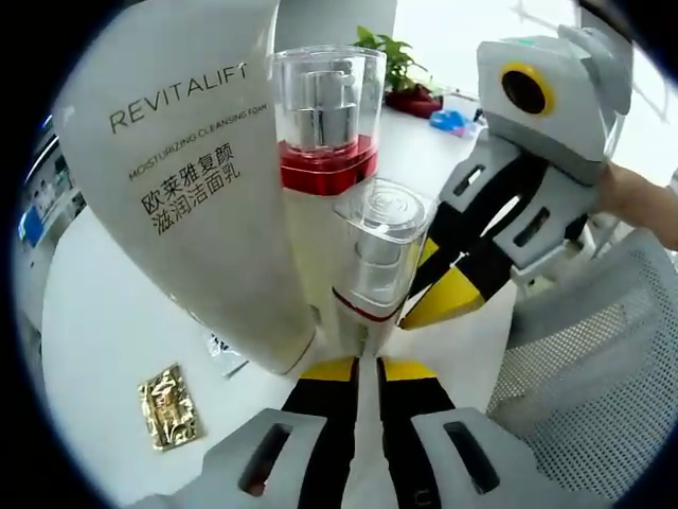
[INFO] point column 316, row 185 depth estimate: 0.068 m
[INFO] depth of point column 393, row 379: 0.085 m
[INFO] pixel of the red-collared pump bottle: column 324, row 191
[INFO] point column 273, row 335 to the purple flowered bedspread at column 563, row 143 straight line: No purple flowered bedspread in view
